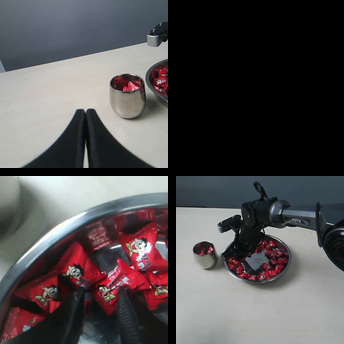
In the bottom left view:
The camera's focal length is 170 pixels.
1. How should the TCP move, along its own three axes, to reach the bowl near (40, 251)? Spell it out.
left thirty-seven millimetres; up thirty-seven millimetres; back two millimetres
